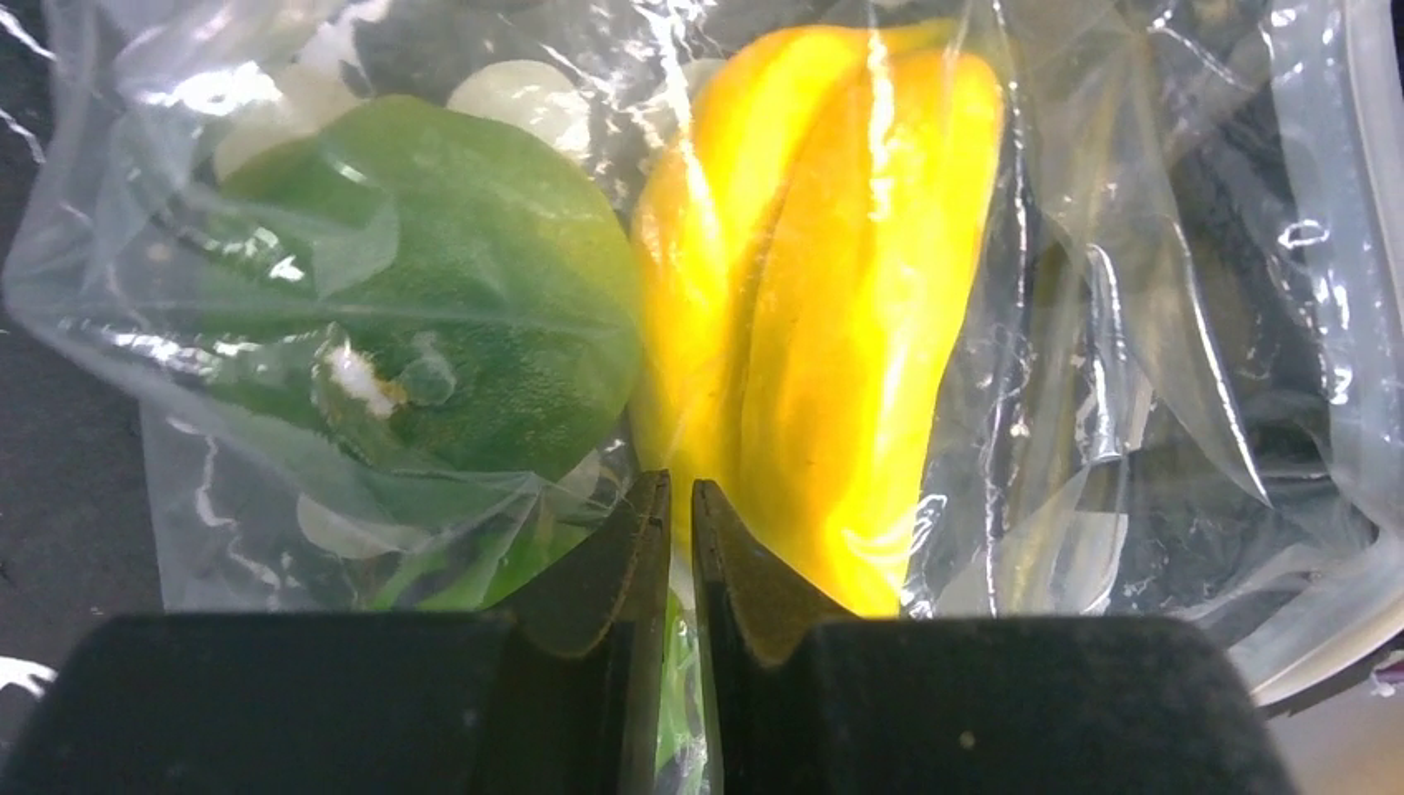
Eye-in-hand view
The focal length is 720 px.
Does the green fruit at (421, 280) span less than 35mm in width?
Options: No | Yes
No

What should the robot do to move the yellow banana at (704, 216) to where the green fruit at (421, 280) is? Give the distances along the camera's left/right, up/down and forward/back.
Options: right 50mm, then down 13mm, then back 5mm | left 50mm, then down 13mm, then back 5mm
left 50mm, then down 13mm, then back 5mm

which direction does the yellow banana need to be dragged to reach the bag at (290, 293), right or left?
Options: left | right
left

